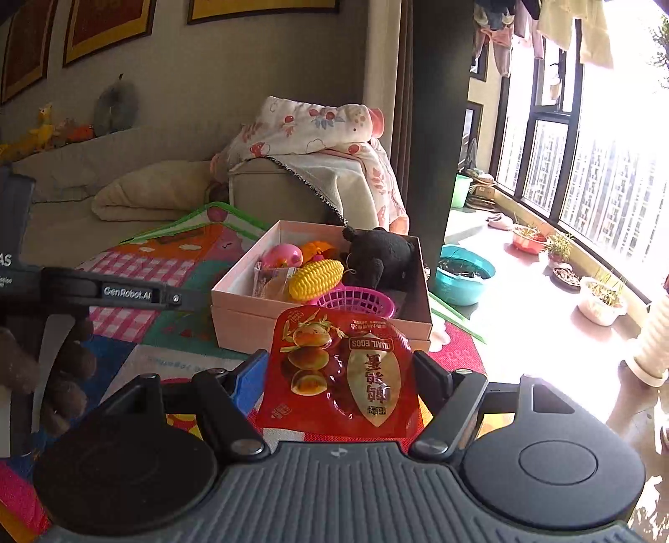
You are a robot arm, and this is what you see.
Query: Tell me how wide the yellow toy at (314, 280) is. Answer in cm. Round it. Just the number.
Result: 3
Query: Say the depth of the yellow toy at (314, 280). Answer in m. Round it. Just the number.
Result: 0.29
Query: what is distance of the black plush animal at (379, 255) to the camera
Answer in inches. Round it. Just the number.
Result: 14
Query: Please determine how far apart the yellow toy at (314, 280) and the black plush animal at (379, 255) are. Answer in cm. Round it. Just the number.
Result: 10
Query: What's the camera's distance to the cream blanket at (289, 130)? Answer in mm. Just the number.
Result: 563
